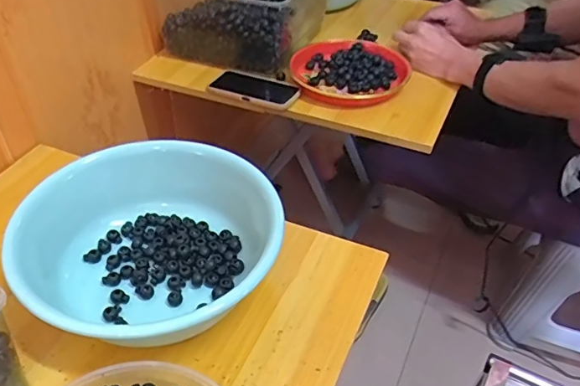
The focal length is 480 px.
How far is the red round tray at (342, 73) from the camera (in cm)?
91.4
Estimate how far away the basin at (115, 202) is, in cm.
55.4
